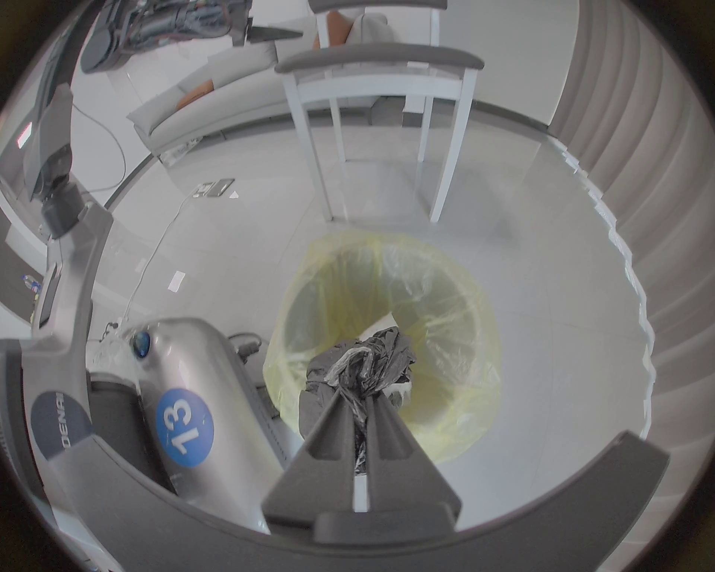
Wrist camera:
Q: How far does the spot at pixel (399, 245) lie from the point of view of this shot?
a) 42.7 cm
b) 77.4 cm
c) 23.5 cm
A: c)
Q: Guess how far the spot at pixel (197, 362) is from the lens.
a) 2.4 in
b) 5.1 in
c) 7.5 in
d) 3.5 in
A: c)
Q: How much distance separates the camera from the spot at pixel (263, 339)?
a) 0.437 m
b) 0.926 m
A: a)
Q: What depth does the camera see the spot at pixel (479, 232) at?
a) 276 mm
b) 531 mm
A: b)
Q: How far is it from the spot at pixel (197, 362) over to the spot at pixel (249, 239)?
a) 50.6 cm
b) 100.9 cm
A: a)
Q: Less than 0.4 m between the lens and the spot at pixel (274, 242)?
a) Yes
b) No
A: b)
